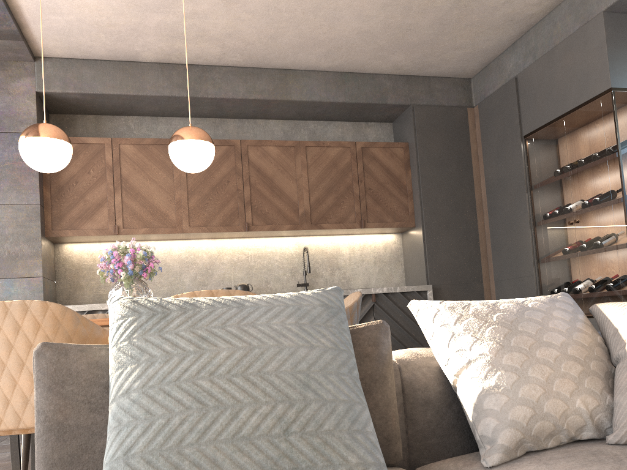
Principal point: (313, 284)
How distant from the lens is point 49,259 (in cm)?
468

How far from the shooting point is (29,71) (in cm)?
449

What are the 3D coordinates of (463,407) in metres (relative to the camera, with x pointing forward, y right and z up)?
(1.28, 0.36, -0.29)

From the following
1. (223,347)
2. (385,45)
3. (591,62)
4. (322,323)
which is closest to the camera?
(223,347)

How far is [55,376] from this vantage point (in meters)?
1.08

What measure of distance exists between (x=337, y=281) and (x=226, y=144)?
173 centimetres

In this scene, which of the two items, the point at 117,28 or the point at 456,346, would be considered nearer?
the point at 456,346

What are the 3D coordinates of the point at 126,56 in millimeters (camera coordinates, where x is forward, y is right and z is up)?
(4623, -1599, 1950)

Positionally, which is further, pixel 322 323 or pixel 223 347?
pixel 322 323

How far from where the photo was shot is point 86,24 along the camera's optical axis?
4101 millimetres

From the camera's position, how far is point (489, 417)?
1.19 m

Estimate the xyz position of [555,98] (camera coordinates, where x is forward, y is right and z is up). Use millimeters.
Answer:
(4380, 1962, 1510)

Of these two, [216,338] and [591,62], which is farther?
[591,62]

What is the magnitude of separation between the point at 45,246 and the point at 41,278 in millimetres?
305

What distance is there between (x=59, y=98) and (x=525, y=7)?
3933 millimetres

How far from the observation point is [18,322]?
1.80 m

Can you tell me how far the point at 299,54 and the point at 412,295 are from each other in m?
2.41

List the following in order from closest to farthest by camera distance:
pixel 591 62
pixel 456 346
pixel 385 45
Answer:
pixel 456 346, pixel 591 62, pixel 385 45

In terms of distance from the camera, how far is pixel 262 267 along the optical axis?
5.34 m

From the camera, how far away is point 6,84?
4.44 meters

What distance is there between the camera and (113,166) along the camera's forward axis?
4730 millimetres

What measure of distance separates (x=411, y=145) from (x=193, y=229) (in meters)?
2.30

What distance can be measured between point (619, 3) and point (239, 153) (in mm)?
3176
